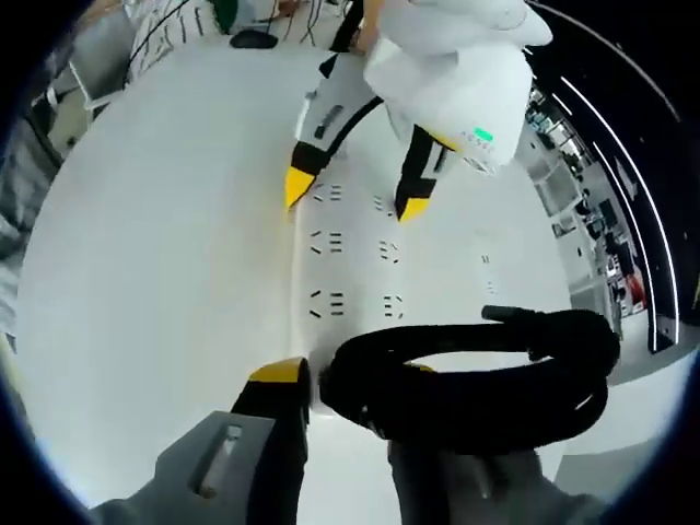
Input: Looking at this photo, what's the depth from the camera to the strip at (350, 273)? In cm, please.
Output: Looks like 17.0 cm.
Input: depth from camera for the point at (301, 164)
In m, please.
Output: Looks like 0.153 m.
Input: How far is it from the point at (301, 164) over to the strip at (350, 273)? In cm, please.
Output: I get 8.8 cm.
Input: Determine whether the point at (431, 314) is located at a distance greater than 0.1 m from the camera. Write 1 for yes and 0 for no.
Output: 1
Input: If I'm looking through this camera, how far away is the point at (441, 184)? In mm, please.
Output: It's about 312 mm away.
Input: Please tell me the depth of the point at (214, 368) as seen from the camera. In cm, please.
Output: 13.3 cm, roughly.
